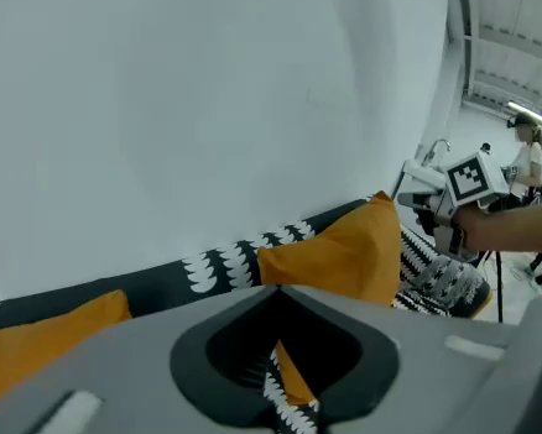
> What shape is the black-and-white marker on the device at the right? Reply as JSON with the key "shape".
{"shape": "square"}
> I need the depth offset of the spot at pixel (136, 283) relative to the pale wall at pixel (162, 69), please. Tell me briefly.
0.081 meters more distance.
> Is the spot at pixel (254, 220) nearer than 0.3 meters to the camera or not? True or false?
False.
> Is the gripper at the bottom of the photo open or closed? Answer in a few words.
It looks open.
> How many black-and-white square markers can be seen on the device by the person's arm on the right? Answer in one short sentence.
There is one marker in view.
